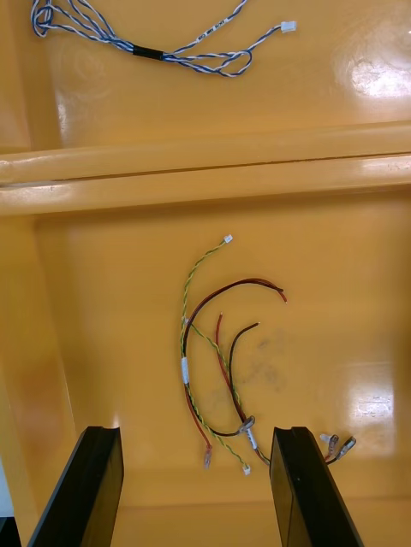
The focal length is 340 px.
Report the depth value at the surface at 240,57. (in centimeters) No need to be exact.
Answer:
Approximately 21 cm.
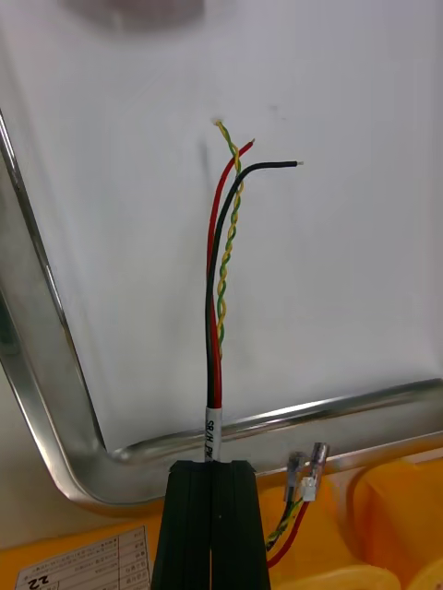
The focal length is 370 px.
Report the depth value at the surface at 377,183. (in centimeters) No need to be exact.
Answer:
Approximately 17 cm.
